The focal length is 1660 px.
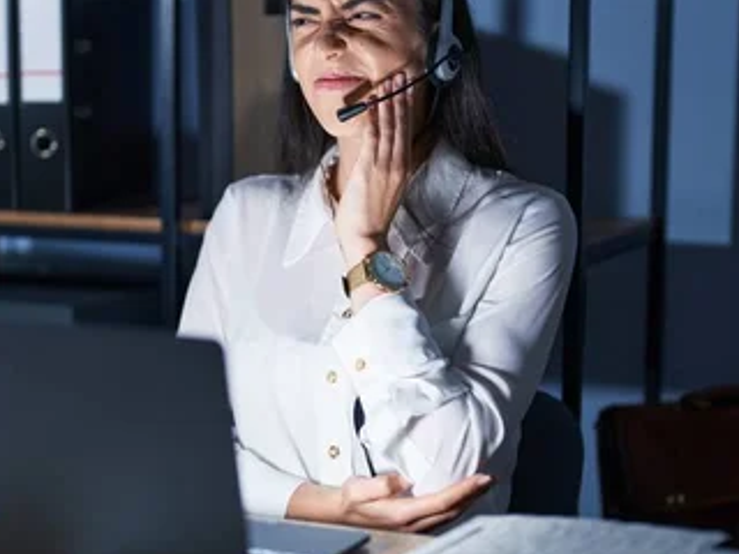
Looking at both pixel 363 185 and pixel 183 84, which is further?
pixel 183 84

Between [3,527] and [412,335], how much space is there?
0.62 metres

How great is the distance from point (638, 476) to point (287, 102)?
669mm

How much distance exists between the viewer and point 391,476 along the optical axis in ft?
4.79

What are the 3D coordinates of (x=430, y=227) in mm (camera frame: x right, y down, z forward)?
(68, -55, 1842)

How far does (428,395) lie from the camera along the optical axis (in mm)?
1628

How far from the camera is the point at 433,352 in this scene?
1.65 m

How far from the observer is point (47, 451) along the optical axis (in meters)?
1.04

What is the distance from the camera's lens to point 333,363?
1.76 metres

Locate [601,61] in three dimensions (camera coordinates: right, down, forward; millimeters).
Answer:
(338, -315, 2438)

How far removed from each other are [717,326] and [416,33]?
0.81 m

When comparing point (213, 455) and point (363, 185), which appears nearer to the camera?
point (213, 455)

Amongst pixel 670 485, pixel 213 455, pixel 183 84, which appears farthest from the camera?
pixel 183 84

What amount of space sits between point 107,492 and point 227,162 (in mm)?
1324

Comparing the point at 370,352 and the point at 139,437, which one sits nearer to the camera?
the point at 139,437

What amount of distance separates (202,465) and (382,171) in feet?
2.74

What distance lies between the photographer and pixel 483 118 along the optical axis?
191 cm

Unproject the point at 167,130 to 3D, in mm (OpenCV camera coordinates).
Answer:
(-273, -198, 2234)

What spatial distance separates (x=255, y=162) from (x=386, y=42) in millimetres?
518

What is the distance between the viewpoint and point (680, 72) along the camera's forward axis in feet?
7.87

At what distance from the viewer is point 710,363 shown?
244cm

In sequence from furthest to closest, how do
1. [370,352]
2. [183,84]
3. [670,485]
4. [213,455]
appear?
[183,84]
[670,485]
[370,352]
[213,455]

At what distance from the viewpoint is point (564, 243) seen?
1.80 meters
